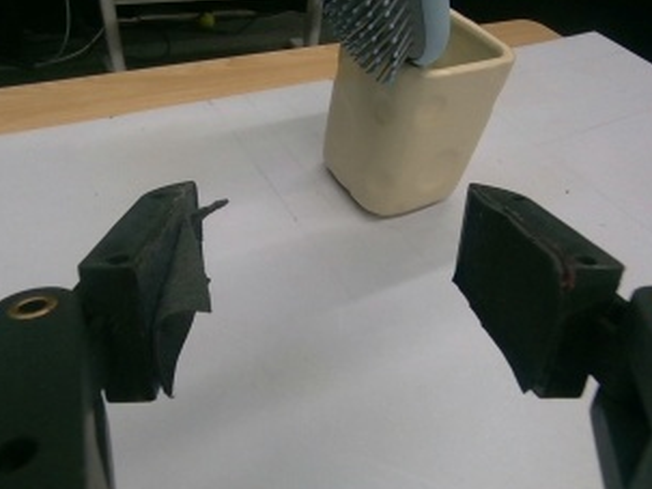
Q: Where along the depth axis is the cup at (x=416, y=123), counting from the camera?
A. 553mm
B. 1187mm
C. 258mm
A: C. 258mm
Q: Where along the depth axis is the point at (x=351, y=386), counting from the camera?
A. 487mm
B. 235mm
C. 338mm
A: B. 235mm
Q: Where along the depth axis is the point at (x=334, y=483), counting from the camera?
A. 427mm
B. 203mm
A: B. 203mm
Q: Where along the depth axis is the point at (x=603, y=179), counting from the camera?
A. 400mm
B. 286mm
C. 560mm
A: A. 400mm
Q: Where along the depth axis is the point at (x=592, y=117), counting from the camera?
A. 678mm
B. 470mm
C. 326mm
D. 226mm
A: B. 470mm
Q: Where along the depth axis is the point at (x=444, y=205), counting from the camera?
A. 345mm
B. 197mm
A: A. 345mm
